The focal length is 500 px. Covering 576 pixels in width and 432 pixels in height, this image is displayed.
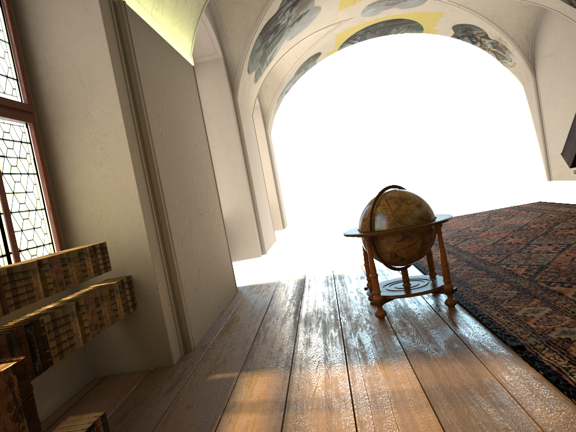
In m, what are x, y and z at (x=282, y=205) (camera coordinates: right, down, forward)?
(-0.26, -0.92, 21.79)

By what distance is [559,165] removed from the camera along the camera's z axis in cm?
1955

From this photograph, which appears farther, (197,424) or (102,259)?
(102,259)

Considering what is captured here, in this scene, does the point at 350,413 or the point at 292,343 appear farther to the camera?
the point at 292,343

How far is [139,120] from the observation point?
18.1ft

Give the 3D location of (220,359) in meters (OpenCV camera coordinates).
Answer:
(-0.70, 1.39, 5.21)

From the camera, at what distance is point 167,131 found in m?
6.32

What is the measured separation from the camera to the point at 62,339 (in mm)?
3787

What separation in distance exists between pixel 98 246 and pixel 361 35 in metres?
19.1

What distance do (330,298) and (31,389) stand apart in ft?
19.1

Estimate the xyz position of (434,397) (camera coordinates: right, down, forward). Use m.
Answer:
(1.02, 1.20, 3.48)

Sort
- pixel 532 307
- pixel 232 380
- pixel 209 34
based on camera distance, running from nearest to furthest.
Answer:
1. pixel 232 380
2. pixel 532 307
3. pixel 209 34

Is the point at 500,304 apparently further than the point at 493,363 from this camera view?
Yes

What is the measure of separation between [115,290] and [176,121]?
2.85 m

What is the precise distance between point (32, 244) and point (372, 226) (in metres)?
3.47

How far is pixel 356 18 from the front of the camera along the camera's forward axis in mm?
18536

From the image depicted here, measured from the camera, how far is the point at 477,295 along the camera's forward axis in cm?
573

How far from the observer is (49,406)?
14.9 feet

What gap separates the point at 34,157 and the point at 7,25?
1317 mm

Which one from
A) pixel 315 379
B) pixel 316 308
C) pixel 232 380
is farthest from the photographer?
pixel 316 308

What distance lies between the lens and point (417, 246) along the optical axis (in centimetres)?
552

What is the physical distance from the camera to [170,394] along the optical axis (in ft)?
14.7

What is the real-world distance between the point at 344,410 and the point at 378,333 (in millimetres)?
1688
